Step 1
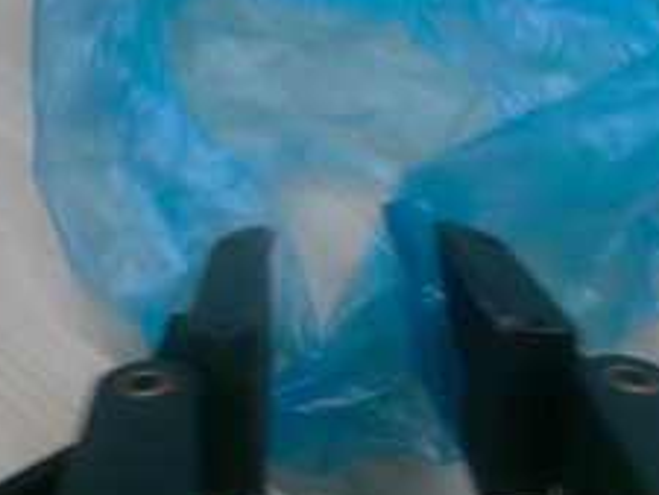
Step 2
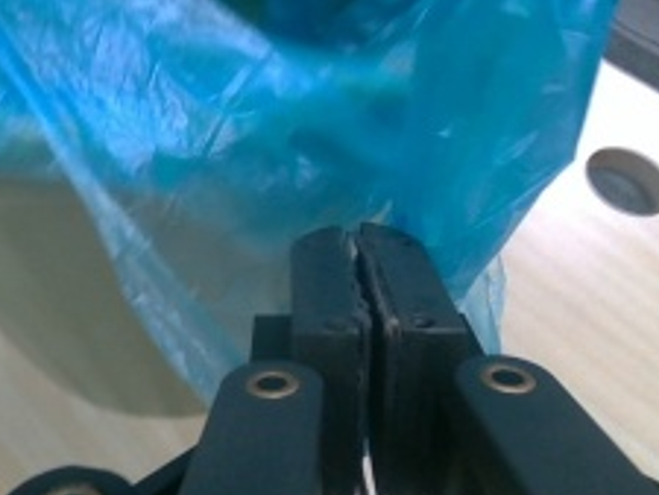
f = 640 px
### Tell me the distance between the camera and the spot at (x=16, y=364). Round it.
approximately 0.27 m

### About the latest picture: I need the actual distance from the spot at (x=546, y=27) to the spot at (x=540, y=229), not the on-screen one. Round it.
approximately 0.26 m

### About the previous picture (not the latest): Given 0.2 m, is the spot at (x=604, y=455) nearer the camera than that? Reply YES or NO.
YES

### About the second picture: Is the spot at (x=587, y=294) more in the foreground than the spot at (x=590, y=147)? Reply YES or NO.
YES

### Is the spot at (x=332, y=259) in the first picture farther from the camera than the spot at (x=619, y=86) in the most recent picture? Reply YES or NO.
NO

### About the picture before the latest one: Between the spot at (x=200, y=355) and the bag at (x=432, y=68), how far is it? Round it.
approximately 0.10 m

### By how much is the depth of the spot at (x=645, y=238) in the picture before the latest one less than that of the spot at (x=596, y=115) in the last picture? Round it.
0.28 m

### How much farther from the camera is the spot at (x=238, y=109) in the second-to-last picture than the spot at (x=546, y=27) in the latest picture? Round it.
0.04 m

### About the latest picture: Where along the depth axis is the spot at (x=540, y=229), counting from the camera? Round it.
approximately 0.34 m

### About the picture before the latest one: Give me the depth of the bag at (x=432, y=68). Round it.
approximately 0.15 m

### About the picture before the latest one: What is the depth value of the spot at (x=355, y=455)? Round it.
approximately 0.09 m

